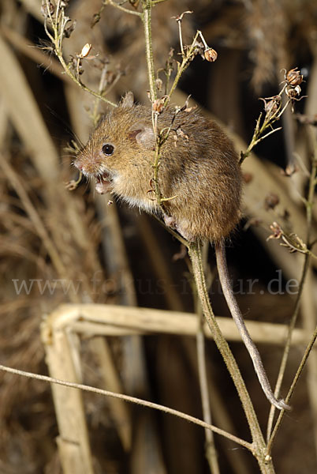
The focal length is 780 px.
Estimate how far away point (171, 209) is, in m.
0.227
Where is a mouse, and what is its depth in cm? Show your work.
Position in the image: (180, 182)
Endpoints: (121, 99), (287, 408)
Apparent size = √((287 − 121)² + (408 − 99)²) = 351 px
True size ≈ 10.2 cm
Depth = focal length × true size ÷ apparent size = 780 × 10.2 ÷ 351 = 22.7 cm
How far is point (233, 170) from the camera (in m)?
0.228
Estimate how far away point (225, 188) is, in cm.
22.6
